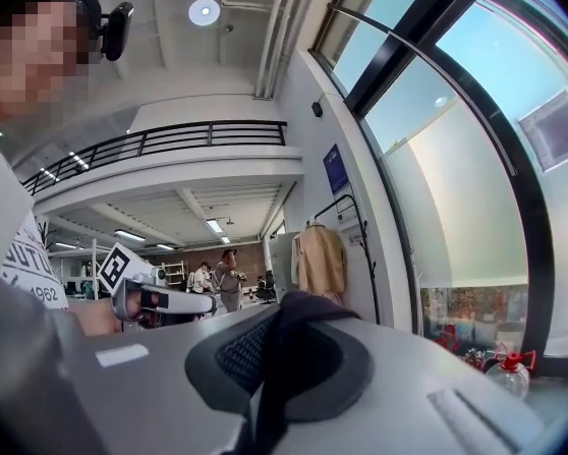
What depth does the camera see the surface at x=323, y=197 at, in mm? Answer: 1900 mm
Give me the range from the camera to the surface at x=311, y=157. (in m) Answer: 2.043 m
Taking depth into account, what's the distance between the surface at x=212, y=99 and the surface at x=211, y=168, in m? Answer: 2.220 m
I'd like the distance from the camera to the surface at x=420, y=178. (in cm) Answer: 97.4 cm
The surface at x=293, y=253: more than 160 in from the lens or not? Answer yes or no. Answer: no
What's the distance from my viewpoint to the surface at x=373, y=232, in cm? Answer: 116.0 cm
